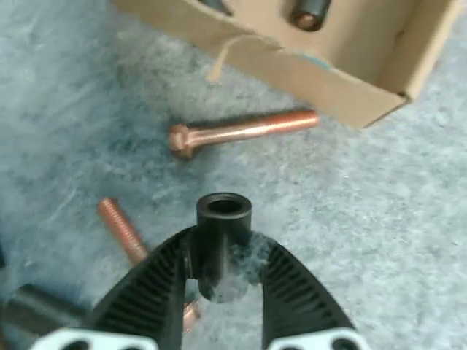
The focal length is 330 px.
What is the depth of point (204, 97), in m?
0.174
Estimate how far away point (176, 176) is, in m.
0.170
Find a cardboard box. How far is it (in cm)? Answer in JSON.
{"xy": [365, 65], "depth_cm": 17.4}
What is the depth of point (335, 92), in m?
0.143
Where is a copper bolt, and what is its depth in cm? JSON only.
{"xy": [185, 138], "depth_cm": 15.7}
